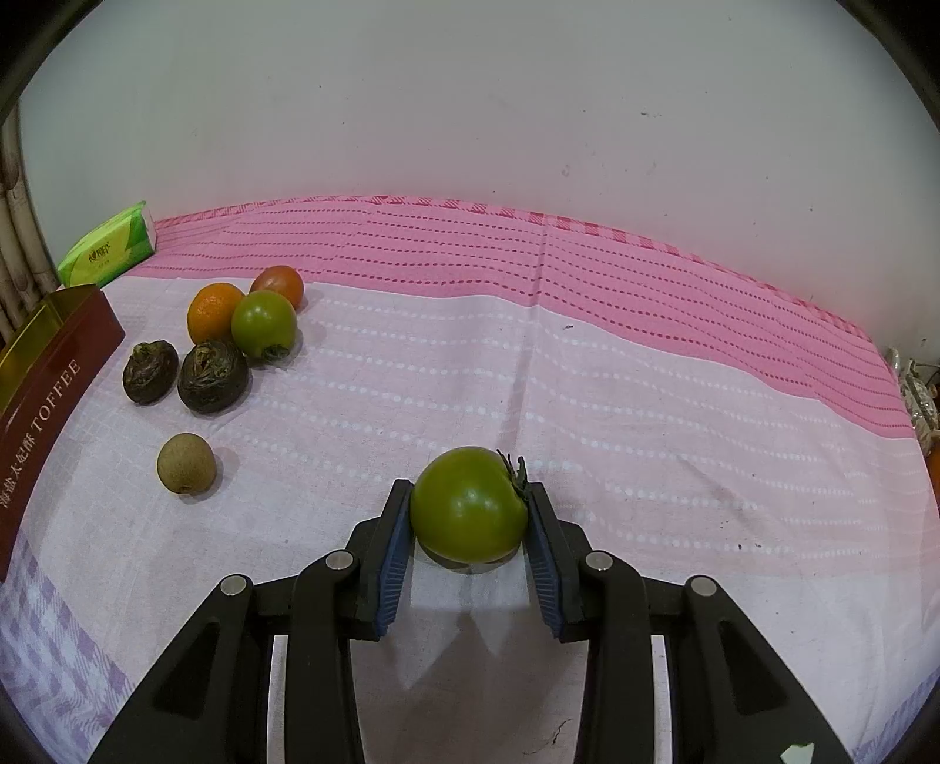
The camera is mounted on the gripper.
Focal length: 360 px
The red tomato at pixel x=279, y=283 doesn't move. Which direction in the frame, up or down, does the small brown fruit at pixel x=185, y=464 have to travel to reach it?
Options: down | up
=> up
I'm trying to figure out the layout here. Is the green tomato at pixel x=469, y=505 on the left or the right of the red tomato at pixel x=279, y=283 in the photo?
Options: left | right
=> right
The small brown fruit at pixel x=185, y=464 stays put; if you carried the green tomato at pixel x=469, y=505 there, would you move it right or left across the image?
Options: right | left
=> left
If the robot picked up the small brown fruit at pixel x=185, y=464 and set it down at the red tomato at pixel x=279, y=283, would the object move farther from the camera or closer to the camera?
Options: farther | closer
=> farther
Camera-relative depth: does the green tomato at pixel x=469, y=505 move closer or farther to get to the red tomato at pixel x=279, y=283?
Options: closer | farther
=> farther
